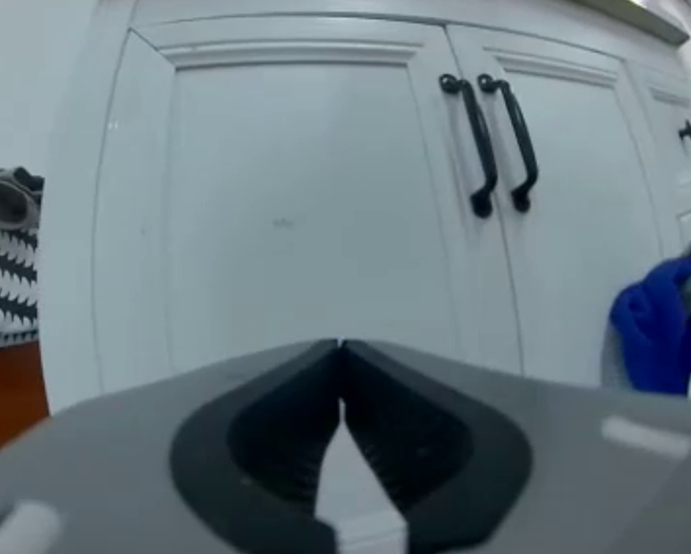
The estimated depth of the spot at (301,340) from the camera is 18.9 cm.
Along the camera's viewing axis, the spot at (241,266) is 18.2 cm out.
The distance between the camera and the spot at (161,41) comes out to 16.0 cm.
The spot at (348,51) lies at roughly 18.9 cm from the camera.
From the camera's viewpoint, the farther of the spot at (326,373) and the spot at (467,12) is the spot at (467,12).
The spot at (274,182) sits 18.4 cm from the camera.
Going straight from the spot at (326,373) to the spot at (241,266) covers 10.4 cm.
The actual distance between the spot at (348,51) and the spot at (274,182) is close to 12.8 cm.
